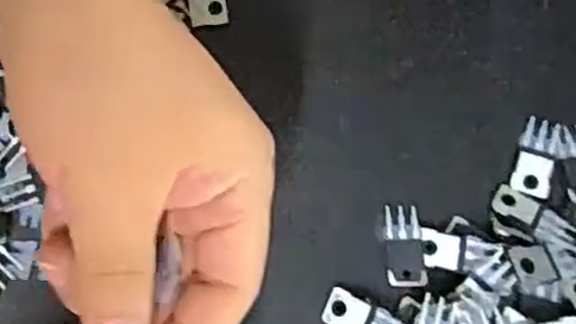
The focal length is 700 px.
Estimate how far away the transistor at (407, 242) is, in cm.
30.3
